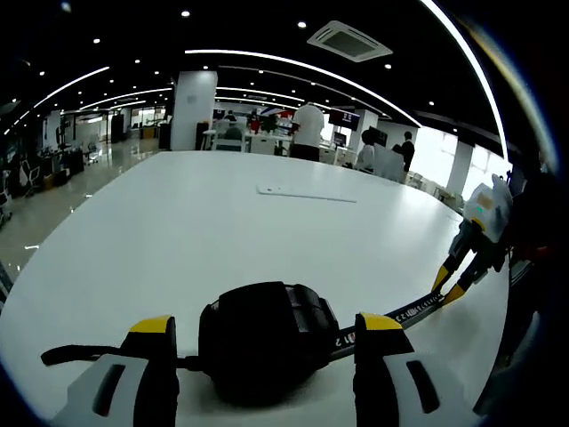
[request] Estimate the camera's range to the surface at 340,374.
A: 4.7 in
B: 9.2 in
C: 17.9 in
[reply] A: 4.7 in
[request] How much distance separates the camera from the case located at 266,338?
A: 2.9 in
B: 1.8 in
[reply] A: 2.9 in
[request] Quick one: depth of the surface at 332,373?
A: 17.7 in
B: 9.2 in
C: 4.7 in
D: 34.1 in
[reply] C: 4.7 in
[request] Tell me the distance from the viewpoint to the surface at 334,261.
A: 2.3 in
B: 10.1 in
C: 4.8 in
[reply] B: 10.1 in
